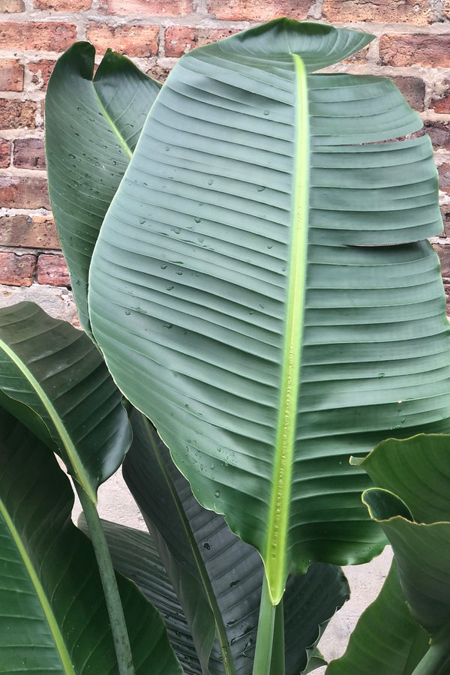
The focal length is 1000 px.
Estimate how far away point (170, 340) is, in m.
1.20
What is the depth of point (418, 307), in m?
1.21
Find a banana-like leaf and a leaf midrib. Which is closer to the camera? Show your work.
Banana-like leaf: pixel (90, 148), depth ≈ 152.5 cm
Leaf midrib: pixel (291, 350), depth ≈ 120.1 cm
Depths: 120.1 < 152.5
Closer to the camera: leaf midrib
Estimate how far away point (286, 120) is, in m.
1.26
